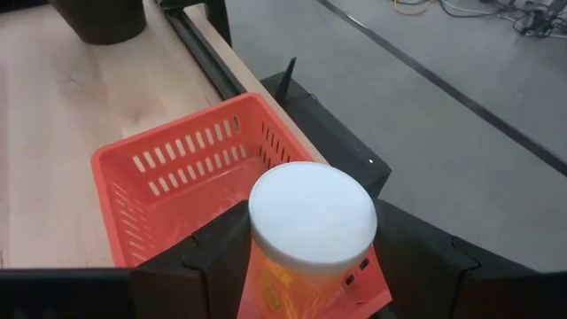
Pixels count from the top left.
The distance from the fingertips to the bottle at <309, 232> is 0.6in.
